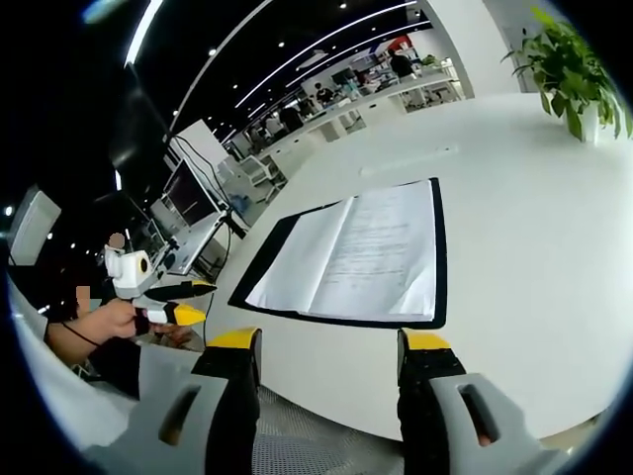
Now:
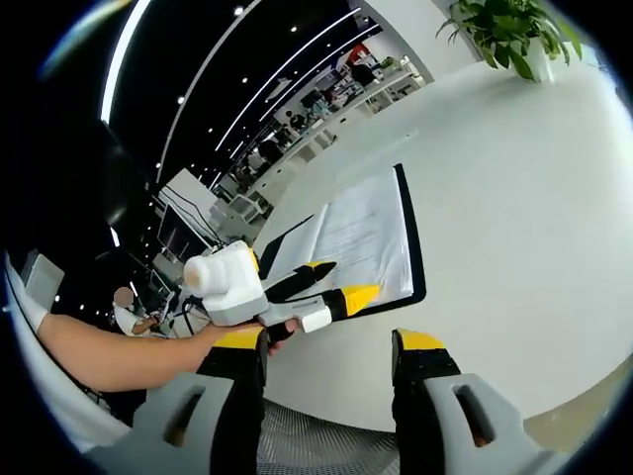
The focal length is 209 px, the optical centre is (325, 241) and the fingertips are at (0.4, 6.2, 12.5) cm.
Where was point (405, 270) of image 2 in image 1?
[429, 293]
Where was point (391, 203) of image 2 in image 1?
[425, 219]
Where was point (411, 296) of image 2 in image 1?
[431, 321]
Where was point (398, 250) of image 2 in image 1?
[425, 271]
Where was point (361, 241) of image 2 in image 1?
[389, 251]
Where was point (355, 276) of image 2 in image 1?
[378, 286]
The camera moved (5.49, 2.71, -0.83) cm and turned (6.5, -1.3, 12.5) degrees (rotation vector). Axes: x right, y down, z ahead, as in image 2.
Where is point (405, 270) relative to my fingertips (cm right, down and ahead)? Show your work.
In image 1: (429, 293)
Lens distortion: too large to triangulate
Estimated depth ≈ 22.3 cm
Right of the camera ≈ 9.0 cm
Down from the camera ≈ 3.2 cm
Offset = (right, down, depth) - fingertips = (9.0, 3.2, 22.3) - (0.4, 6.2, 12.5) = (8.6, -3.0, 9.8) cm
Between the fingers? no
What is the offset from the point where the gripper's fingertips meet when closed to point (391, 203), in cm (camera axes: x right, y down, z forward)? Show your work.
In image 1: (425, 219)
Lens distortion: too large to triangulate
Estimated depth ≈ 32.9 cm
Right of the camera ≈ 10.9 cm
Down from the camera ≈ -6.4 cm
Offset = (right, down, depth) - fingertips = (10.9, -6.4, 32.9) - (0.4, 6.2, 12.5) = (10.5, -12.6, 20.4) cm
Between the fingers? no
